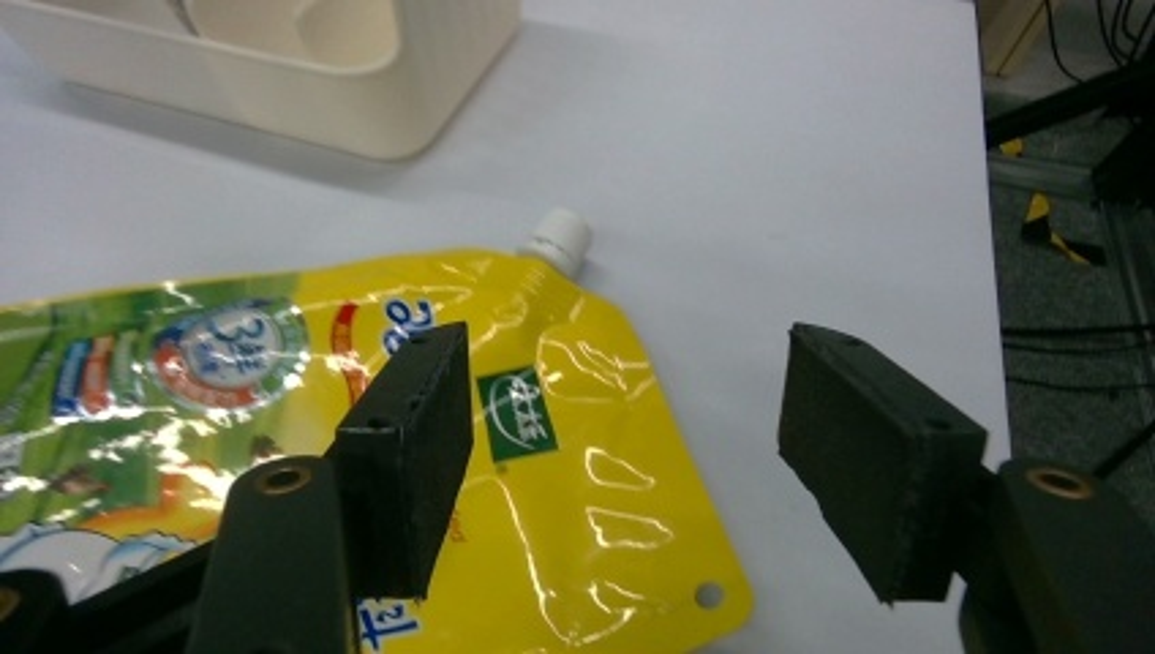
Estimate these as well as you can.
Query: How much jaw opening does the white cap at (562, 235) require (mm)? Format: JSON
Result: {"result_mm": 18}
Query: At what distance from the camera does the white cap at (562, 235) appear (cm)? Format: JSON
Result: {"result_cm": 20}
